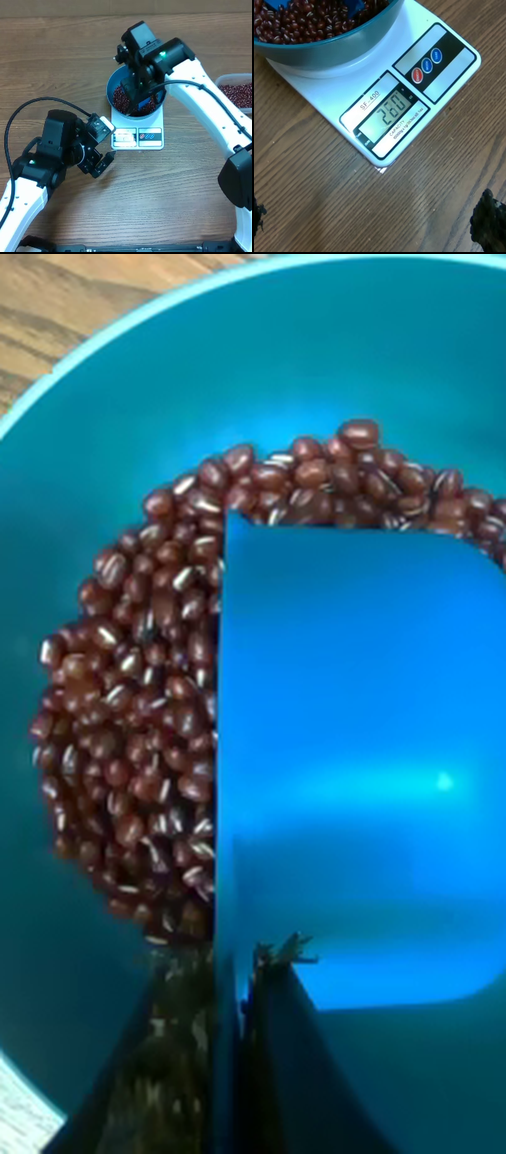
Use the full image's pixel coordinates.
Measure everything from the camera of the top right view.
Q: Depth to the scale @ (328, 92), please.
Options: 21.6 cm | 39.7 cm
A: 21.6 cm
Q: to point at the scale @ (328, 92) how must the gripper move in left right and up down
Options: 3.9 cm to the left, 0.7 cm up | 3.9 cm to the right, 0.7 cm up
A: 3.9 cm to the left, 0.7 cm up
